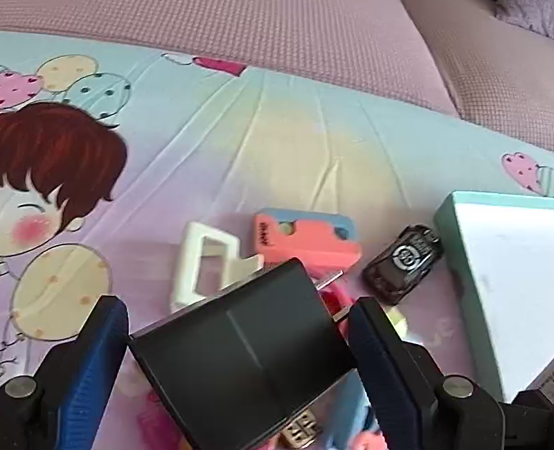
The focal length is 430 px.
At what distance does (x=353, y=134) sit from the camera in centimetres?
36.2

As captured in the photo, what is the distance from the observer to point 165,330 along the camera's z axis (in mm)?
92

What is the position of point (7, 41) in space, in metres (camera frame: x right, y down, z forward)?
(-0.283, -0.193, 0.353)

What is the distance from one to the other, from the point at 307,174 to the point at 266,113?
71 mm

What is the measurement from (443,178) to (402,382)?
0.310 metres

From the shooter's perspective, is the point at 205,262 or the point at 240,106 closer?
the point at 205,262

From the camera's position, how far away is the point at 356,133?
1.197 feet

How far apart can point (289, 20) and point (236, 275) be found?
1.214ft

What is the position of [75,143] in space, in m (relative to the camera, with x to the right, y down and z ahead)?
(-0.151, -0.060, 0.290)

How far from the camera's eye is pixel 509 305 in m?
0.290

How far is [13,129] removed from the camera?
282mm

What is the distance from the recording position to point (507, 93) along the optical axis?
51.9 cm

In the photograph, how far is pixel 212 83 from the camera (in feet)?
1.196

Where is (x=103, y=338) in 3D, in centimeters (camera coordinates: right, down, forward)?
(-4.0, 2.7, 9.1)

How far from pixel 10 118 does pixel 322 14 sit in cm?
40.5

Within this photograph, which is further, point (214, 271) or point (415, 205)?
point (415, 205)

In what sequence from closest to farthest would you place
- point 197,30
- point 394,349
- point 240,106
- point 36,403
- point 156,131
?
point 36,403 → point 394,349 → point 156,131 → point 240,106 → point 197,30

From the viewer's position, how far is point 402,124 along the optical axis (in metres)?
0.390

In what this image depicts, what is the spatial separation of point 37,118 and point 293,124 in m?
0.214

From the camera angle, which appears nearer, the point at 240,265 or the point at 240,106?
the point at 240,265

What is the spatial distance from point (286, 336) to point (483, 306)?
19.9cm

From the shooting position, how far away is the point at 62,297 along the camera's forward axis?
228 mm

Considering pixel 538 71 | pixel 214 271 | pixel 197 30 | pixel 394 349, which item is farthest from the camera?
pixel 538 71
